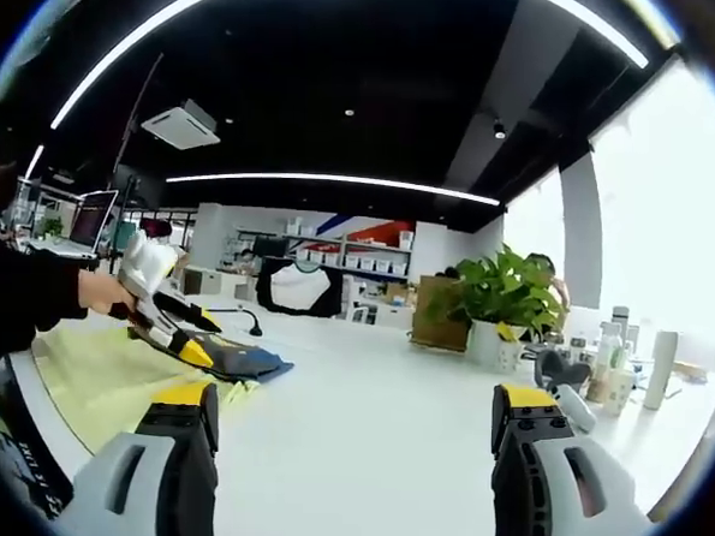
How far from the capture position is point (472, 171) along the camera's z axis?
322.5cm

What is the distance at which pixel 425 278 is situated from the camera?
3.036 ft

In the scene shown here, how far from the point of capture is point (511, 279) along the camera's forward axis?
580 millimetres

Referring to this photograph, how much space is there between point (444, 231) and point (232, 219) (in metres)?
5.085

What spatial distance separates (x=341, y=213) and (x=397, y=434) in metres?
5.805

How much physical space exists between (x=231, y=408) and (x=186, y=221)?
7.118 meters

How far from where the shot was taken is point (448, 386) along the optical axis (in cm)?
45.8

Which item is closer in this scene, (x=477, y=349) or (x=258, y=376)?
(x=258, y=376)

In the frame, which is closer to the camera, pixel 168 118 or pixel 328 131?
pixel 168 118

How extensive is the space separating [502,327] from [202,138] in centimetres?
377.2

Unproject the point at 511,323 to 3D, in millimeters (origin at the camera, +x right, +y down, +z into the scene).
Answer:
(431, 154, 604)

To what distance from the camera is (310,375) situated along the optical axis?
16.95 inches

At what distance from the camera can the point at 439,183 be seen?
394.9cm

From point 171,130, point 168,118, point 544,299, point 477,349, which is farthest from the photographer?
point 171,130

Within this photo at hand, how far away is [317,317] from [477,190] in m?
3.776

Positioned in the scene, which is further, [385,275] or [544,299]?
[385,275]

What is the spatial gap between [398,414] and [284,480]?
21.0 cm

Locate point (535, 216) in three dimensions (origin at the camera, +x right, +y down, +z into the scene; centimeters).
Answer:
(247.2, -72.3, 285.0)

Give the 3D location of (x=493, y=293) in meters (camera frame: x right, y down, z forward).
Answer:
(0.368, 0.068, 0.616)

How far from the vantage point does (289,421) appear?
26.0 cm

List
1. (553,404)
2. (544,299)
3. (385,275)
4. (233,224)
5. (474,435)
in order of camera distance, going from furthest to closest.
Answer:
(233,224)
(385,275)
(544,299)
(474,435)
(553,404)

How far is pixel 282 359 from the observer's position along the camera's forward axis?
1.585 ft

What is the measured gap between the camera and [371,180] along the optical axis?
3.894 metres
